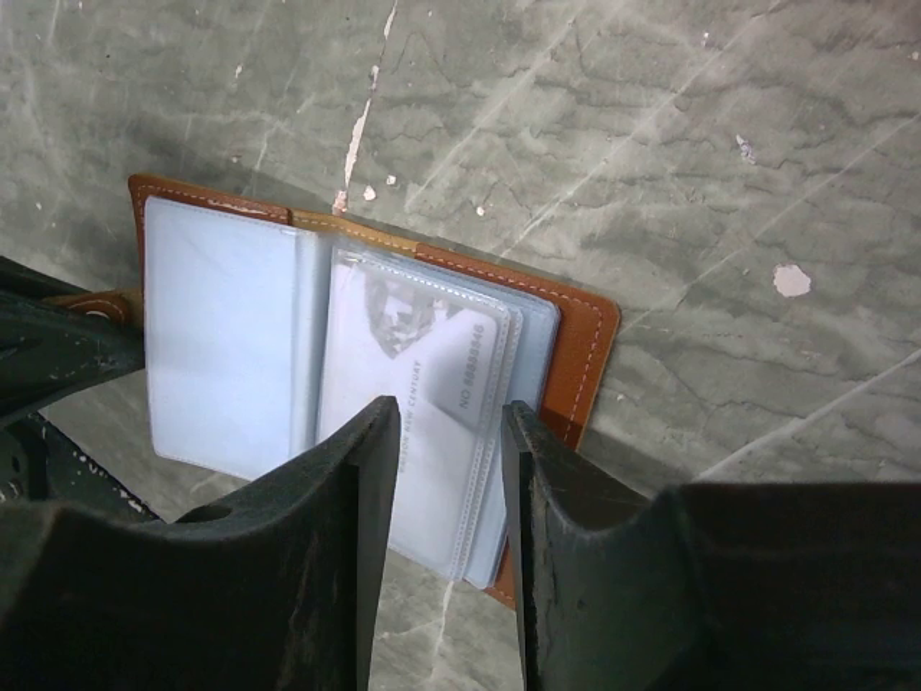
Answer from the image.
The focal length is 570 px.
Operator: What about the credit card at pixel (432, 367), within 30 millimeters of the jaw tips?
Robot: Yes
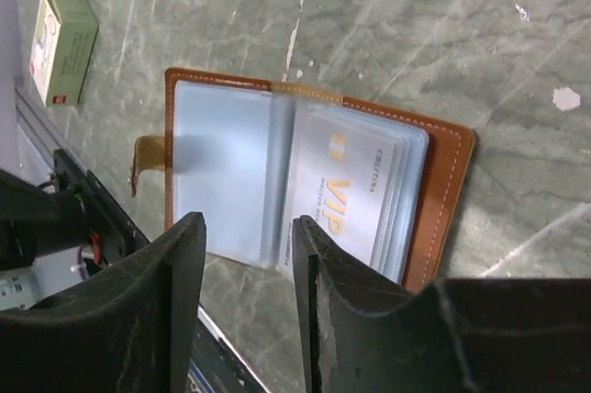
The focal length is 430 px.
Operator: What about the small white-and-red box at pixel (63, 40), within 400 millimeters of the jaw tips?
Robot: Yes
